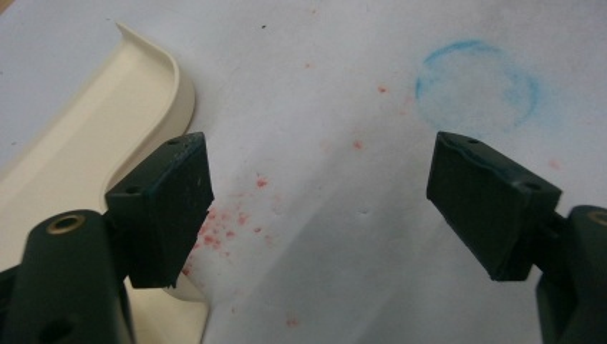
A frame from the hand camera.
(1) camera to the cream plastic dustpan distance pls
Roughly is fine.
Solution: 0.19 meters or so.
